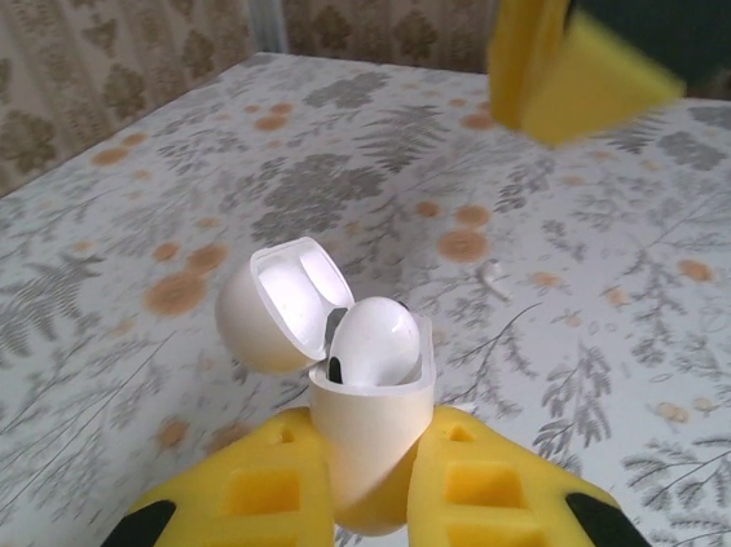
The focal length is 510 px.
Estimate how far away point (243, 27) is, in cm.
80.7
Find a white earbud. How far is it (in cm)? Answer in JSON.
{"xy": [374, 348], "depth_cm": 8.4}
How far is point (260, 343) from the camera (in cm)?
7.9
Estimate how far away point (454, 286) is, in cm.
35.9
